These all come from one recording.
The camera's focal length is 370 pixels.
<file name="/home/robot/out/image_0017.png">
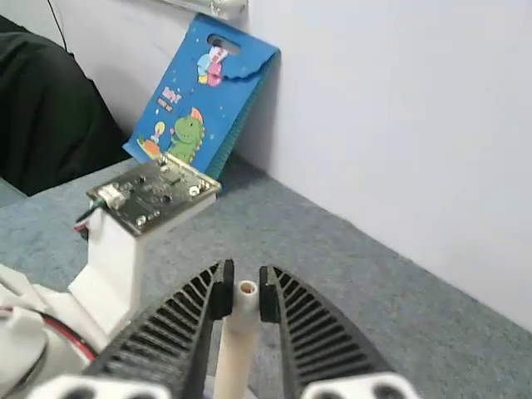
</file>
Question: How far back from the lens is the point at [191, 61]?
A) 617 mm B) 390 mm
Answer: A

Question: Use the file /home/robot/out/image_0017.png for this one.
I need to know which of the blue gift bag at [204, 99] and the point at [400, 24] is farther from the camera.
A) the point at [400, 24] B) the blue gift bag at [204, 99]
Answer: B

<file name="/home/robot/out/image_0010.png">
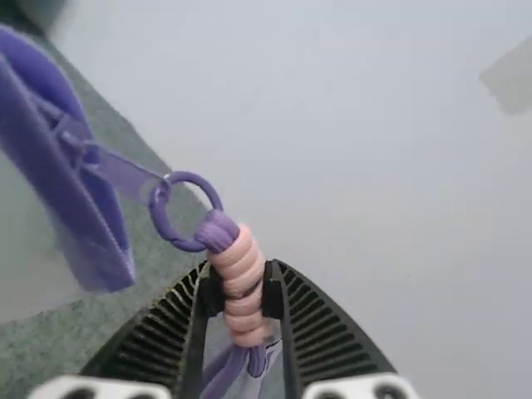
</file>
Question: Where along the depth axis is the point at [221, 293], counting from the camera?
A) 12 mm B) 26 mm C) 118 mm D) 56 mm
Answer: C

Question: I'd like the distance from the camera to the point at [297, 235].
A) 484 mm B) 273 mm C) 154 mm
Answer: A

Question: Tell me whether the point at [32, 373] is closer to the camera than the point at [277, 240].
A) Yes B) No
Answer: A

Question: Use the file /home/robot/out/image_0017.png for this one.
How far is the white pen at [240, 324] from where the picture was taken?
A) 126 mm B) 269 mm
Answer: A

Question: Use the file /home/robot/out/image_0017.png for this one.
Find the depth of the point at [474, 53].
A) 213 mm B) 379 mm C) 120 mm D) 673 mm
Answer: B

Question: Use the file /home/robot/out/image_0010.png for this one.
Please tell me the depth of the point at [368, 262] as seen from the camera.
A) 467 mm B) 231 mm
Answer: A

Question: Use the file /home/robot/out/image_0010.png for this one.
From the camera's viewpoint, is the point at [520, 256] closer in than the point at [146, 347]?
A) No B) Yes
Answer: A

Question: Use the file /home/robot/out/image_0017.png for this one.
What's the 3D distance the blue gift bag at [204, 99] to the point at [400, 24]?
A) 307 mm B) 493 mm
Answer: A

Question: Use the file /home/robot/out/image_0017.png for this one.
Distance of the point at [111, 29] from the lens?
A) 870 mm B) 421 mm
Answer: A

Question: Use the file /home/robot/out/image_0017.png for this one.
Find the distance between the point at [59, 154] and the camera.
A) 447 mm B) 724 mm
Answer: B

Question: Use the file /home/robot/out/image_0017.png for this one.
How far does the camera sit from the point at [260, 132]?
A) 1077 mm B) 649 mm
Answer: B

